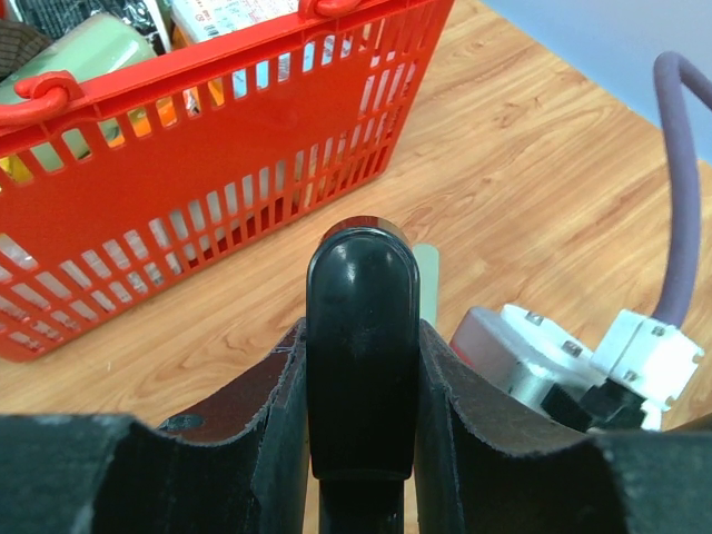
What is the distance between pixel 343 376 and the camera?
0.11 metres

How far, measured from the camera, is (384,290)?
0.11 m

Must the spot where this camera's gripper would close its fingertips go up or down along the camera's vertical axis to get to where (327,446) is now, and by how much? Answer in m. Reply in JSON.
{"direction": "down", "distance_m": 0.025}

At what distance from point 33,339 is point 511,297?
15.79 inches

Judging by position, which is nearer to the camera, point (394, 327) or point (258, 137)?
point (394, 327)

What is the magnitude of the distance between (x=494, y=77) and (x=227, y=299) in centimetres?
46.0

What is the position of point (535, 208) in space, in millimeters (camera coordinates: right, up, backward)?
(197, 64, -522)

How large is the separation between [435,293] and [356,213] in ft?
0.45

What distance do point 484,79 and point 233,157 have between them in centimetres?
42.6

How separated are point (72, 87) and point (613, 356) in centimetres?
23.7

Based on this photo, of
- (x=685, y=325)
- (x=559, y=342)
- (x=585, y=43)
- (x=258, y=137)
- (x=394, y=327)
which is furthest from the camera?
(x=585, y=43)

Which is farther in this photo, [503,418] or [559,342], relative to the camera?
[559,342]

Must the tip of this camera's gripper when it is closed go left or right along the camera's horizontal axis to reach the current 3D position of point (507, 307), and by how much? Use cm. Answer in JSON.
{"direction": "right", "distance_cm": 5.0}

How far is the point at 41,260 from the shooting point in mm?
302

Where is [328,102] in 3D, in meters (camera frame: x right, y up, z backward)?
(-0.020, 0.121, -0.357)

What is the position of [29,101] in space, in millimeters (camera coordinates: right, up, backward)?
(-139, 71, -208)

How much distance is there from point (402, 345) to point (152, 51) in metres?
0.32

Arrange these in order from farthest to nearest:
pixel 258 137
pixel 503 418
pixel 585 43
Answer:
pixel 585 43
pixel 258 137
pixel 503 418

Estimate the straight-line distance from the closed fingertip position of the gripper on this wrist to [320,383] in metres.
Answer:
0.04

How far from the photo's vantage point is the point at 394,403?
115mm

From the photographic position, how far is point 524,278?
0.47 metres

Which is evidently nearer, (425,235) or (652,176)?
(425,235)

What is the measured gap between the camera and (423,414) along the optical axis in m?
0.11

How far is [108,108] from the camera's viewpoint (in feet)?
0.77

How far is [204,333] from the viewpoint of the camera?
415mm

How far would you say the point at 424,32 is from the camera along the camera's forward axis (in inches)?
14.22

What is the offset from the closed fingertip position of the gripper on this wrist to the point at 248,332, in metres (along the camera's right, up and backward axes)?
(-0.095, -0.038, -0.270)
